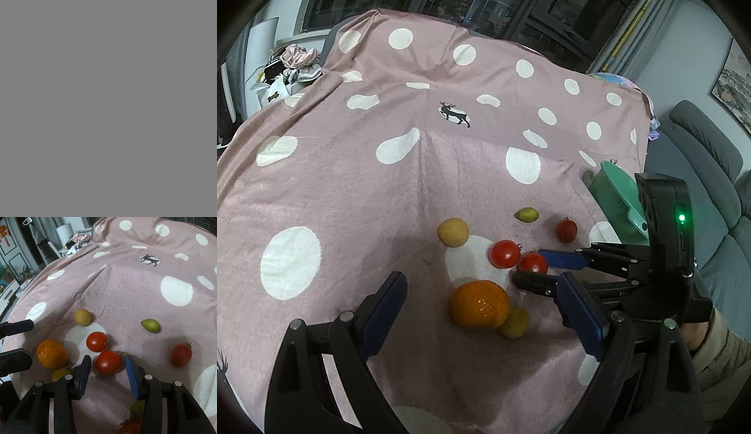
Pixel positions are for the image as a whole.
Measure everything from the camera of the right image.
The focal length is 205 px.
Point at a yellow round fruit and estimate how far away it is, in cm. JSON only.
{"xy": [453, 232], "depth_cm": 18.2}
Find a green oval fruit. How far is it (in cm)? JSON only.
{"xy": [527, 214], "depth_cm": 24.9}
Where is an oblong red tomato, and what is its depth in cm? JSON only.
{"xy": [566, 230], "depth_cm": 25.1}
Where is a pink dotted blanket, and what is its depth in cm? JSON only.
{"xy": [357, 200], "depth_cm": 17.9}
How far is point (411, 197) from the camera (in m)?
0.175
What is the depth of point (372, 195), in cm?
18.9
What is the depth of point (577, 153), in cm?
52.8
